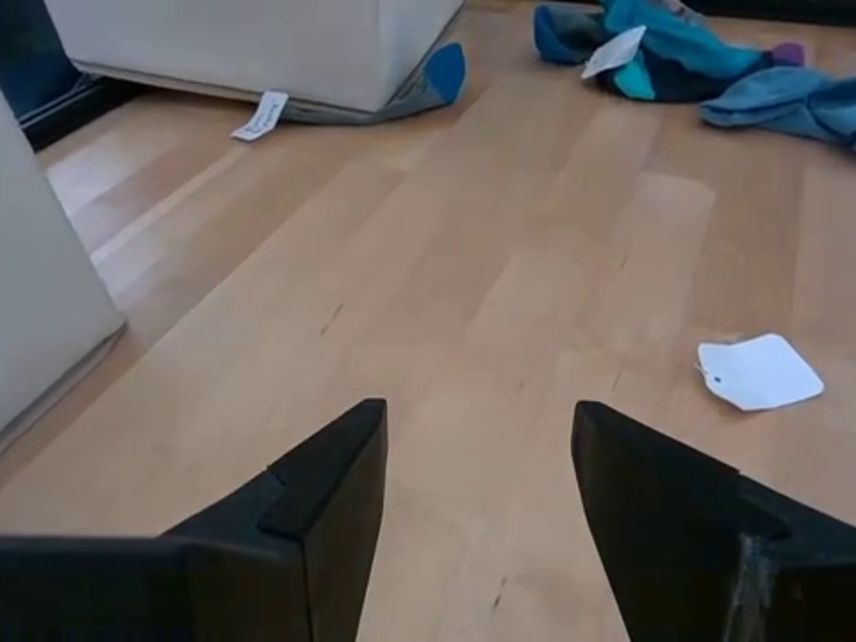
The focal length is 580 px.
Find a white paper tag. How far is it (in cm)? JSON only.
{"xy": [264, 122], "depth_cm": 44.8}
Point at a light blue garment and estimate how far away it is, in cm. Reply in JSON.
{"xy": [787, 98], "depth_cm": 39.1}
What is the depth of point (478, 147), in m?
0.417
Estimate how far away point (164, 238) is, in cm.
36.4
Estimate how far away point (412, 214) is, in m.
0.364
